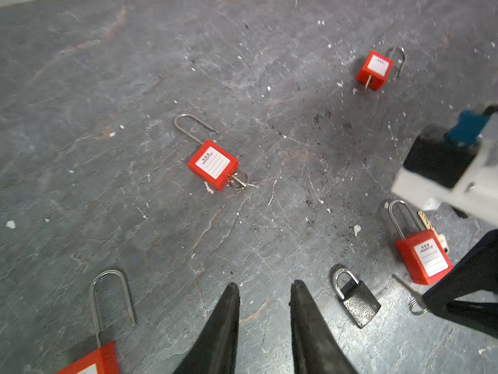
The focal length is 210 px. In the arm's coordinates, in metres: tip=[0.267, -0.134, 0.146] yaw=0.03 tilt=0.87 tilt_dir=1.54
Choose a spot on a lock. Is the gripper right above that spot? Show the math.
Lock: at (361, 304)
Where the gripper would land: (253, 283)
Offset right in the image ≈ 0.109 m
Offset up in the image ≈ -0.019 m
Image right, in the arm's axes = (cos(yaw), sin(yaw)) = (cos(0.03), sin(0.03)) = (1.000, 0.030)
Image up, in the arm's axes = (-sin(yaw), cos(yaw)) = (-0.030, 1.000)
Move = offset right * image right + offset up * image up = 0.109 * (1.000, 0.030) + (-0.019) * (-0.030, 1.000) = (0.110, -0.016) m
Goal = tip + move = (0.267, -0.134) + (0.110, -0.016) = (0.377, -0.150) m
Length of the move = sqrt(0.110^2 + (-0.016)^2) = 0.111 m
Lined up (within 0.02 m)? 0.111 >= 0.02, so no
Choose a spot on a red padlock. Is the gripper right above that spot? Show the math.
Red padlock: at (212, 162)
Where the gripper would land: (253, 283)
Offset right in the image ≈ -0.048 m
Offset up in the image ≈ 0.119 m
Image right, in the arm's axes = (cos(yaw), sin(yaw)) = (cos(0.03), sin(0.03)) = (1.000, 0.030)
Image up, in the arm's axes = (-sin(yaw), cos(yaw)) = (-0.030, 1.000)
Move = offset right * image right + offset up * image up = -0.048 * (1.000, 0.030) + 0.119 * (-0.030, 1.000) = (-0.052, 0.118) m
Goal = tip + move = (0.267, -0.134) + (-0.052, 0.118) = (0.215, -0.016) m
Length of the move = sqrt((-0.052)^2 + 0.118^2) = 0.129 m
Lined up (within 0.02 m)? 0.129 >= 0.02, so no
